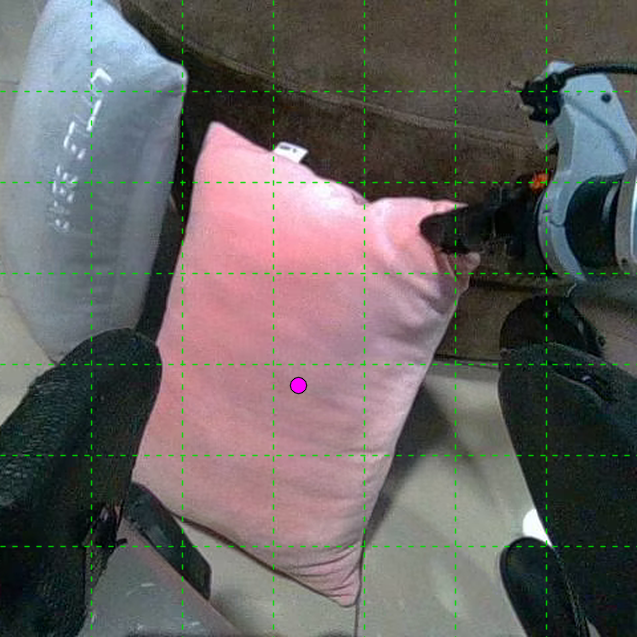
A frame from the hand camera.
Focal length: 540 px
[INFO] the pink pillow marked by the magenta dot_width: 23.7 cm
